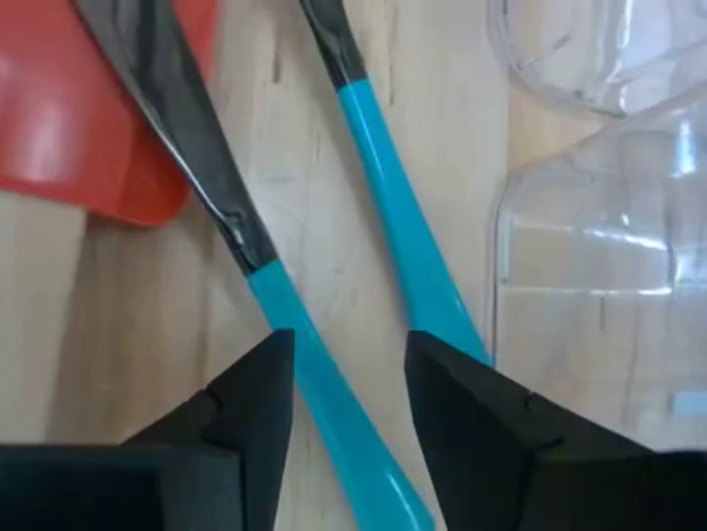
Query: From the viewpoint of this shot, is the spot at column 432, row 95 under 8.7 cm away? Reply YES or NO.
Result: NO
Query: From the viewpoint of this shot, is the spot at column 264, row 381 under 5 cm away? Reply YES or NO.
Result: NO
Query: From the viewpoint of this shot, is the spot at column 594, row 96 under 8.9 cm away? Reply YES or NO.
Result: NO
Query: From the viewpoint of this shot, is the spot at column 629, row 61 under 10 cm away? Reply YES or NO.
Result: NO
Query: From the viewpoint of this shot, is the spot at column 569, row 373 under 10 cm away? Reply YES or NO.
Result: NO
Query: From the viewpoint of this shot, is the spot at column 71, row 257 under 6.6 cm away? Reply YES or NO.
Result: NO
